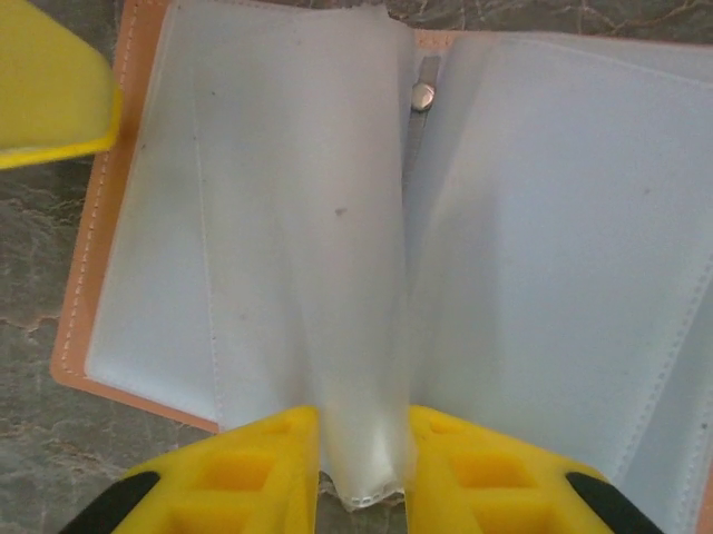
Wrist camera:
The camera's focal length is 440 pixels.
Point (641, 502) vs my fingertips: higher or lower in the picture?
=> Lower.
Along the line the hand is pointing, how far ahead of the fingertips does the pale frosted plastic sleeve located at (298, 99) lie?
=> 2.8 centimetres.
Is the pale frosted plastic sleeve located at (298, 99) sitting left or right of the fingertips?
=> Left.
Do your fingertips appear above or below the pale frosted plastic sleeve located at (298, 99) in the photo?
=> Below.
